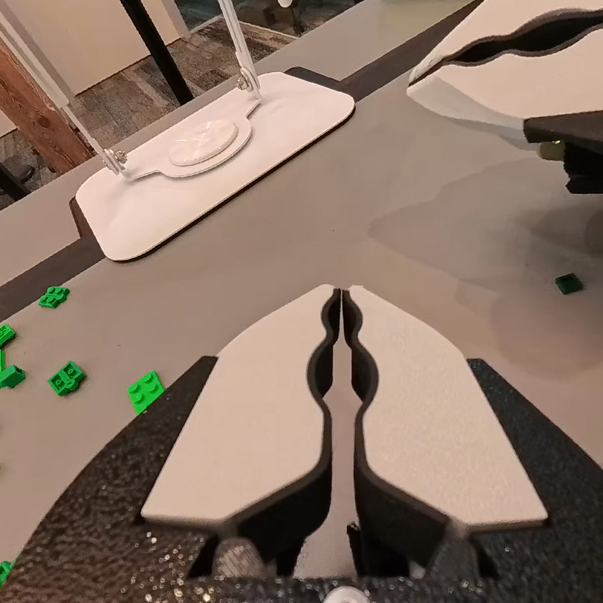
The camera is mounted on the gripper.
What is the depth value of the point at (48, 531) (cm)? No need to be exact. Tell me briefly.
The distance between the lens and the point at (48, 531) is 6 centimeters.
What is the depth value of the point at (112, 183) (cm)? No need to be exact. Tell me briefly.
The distance between the lens and the point at (112, 183) is 39 centimeters.
What is the depth value of the point at (140, 488) (cm)? No need to be exact. Tell me briefly.
The distance between the lens and the point at (140, 488) is 7 centimeters.
What is the depth value of the point at (309, 188) (cm)? No need to be exact. Tell me briefly.
The distance between the lens and the point at (309, 188) is 29 centimeters.
What is the depth value of the point at (195, 591) (cm)? No need to be exact. Tell me briefly.
The distance between the lens and the point at (195, 591) is 5 centimeters.
What is the depth value of the point at (568, 238) (cm)? No need to be exact. Tell me briefly.
The distance between the lens and the point at (568, 238) is 19 centimeters.
Estimate depth: the point at (473, 53). Use cm. No need to be exact. Tell me briefly.
Seen from the camera, the point at (473, 53) lies at a depth of 16 centimeters.
